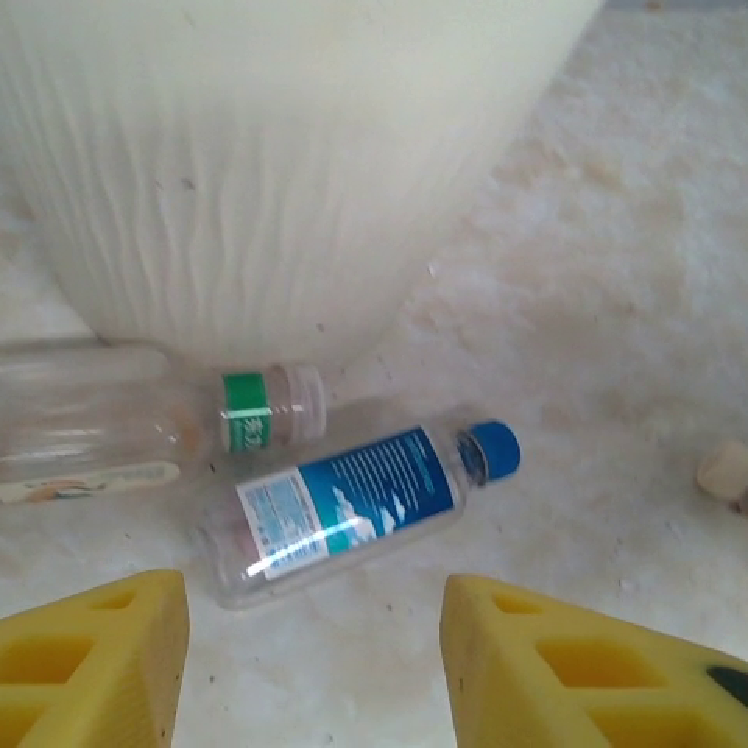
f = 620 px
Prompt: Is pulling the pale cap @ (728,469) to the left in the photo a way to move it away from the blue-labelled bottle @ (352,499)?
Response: no

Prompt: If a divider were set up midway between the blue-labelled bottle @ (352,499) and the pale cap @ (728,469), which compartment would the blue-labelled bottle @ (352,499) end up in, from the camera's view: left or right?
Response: left

